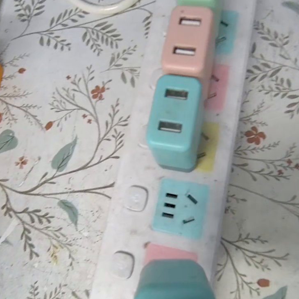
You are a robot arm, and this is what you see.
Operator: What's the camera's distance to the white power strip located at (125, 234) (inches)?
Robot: 7.3 inches
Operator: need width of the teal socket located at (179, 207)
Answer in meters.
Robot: 0.034 meters
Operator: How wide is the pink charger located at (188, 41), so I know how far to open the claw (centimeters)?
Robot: 2.8 centimeters
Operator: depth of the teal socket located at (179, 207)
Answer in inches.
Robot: 7.2 inches
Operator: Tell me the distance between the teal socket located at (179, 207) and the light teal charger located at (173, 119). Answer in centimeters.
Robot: 6.0 centimeters
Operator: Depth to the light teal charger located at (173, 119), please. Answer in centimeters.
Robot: 14.7 centimeters
